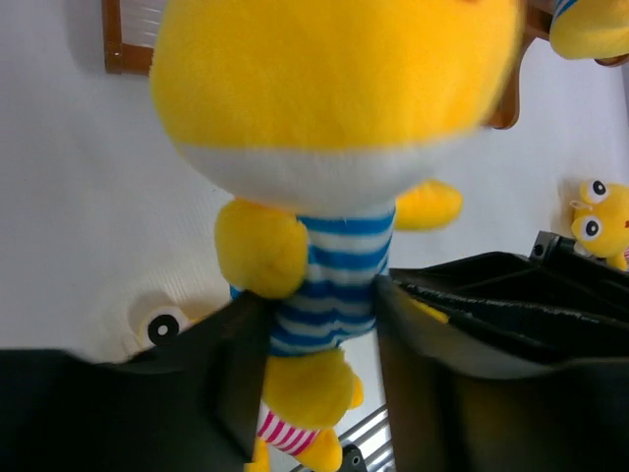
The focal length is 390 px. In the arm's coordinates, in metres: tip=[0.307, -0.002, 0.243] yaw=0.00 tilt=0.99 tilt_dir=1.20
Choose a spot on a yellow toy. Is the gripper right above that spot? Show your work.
Yellow toy: at (317, 108)
Spot straight below the gripper: (321, 286)
Error right in the image ≈ -0.026 m
Error up in the image ≈ 0.050 m
Image right, in the arm's axes = (cos(yaw), sin(yaw)) = (cos(0.00), sin(0.00)) = (1.000, 0.000)
Image up, in the arm's axes = (-sin(yaw), cos(yaw)) = (0.000, 1.000)
Move = error right × image right + error up × image up = -0.026 × (1.000, 0.000) + 0.050 × (0.000, 1.000) = (-0.026, 0.050) m
Goal = tip + move = (0.307, -0.002) + (-0.026, 0.050) = (0.281, 0.048) m
Distance to move = √((-0.026)² + 0.050²) = 0.056 m
Lined up (within 0.02 m)? 0.056 ≥ 0.02, so no
